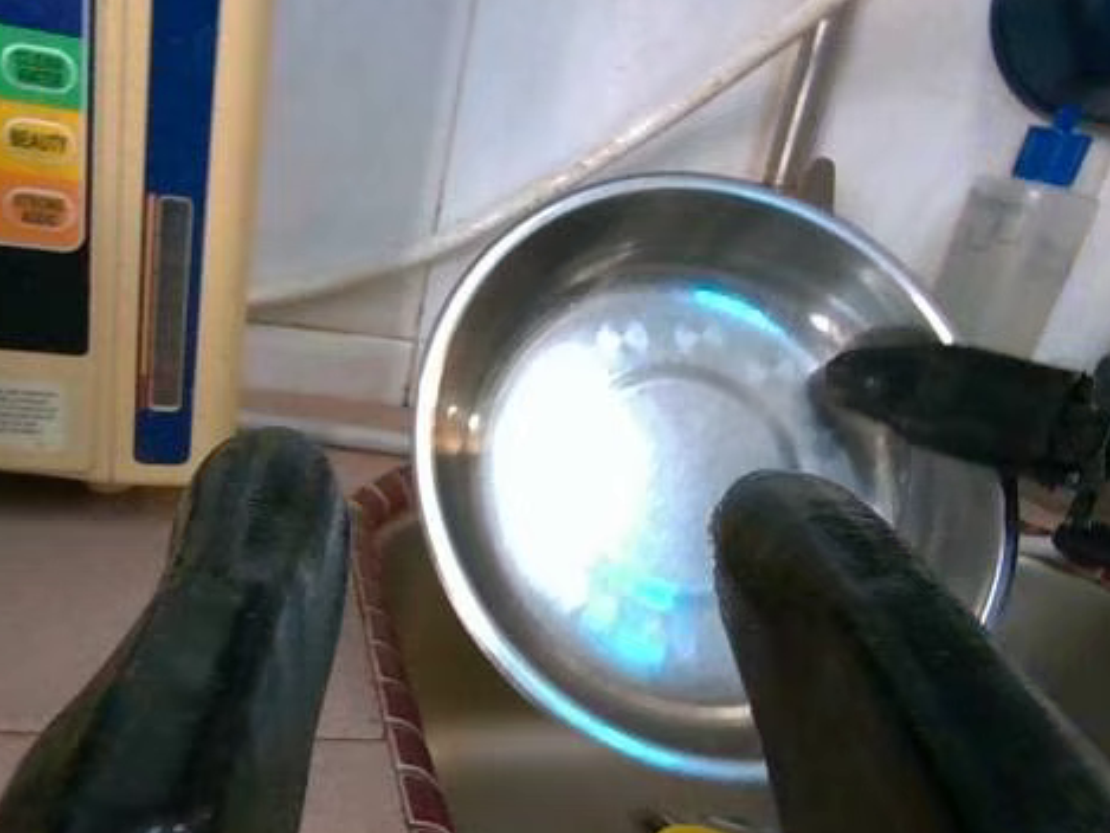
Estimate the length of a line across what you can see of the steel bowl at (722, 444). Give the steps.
Physical span: about 15.9 cm
Opposite edges: (470, 629), (925, 297)
Apparent span = sqrt((925 - 470)^2 + (629 - 297)^2) = 563 px
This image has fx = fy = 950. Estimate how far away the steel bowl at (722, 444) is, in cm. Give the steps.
Depth = focal length * physical span / apparent span = 950 * 15.9 / 563 = 26.8 cm
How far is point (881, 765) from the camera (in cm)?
6.7
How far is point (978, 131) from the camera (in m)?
0.52
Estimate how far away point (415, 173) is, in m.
0.46
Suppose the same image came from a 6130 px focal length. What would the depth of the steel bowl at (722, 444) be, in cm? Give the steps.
Depth = focal length * physical span / apparent span = 6130 * 15.9 / 563 = 173.1 cm
